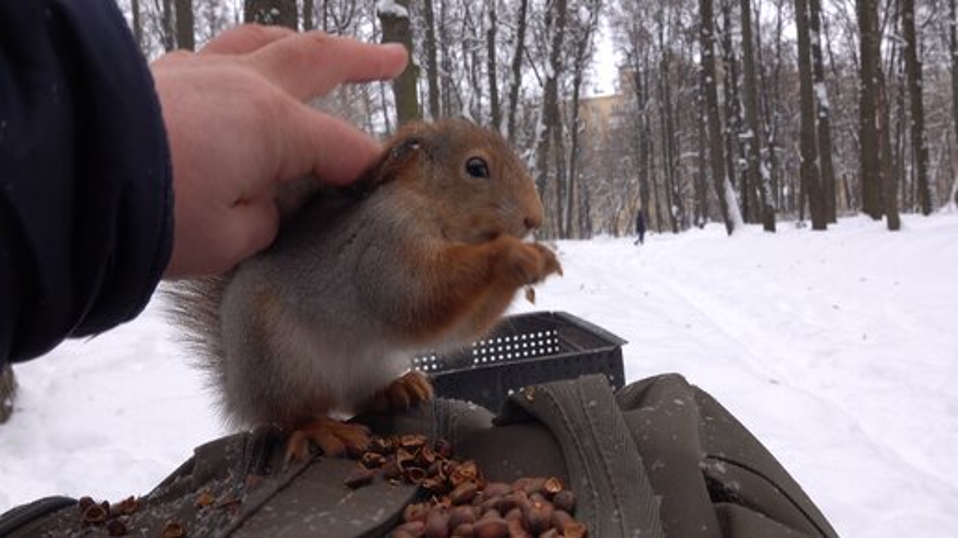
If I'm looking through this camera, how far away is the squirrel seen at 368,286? Roughly 61.9 cm from the viewpoint.
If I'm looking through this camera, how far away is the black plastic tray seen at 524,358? Roughly 86.6 cm from the viewpoint.
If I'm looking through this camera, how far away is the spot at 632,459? Roughly 50.7 cm from the viewpoint.
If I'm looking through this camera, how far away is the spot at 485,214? Roughly 64.1 cm from the viewpoint.
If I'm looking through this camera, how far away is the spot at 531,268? Roughly 57.5 cm from the viewpoint.
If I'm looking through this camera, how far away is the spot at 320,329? Roughly 62.3 cm from the viewpoint.
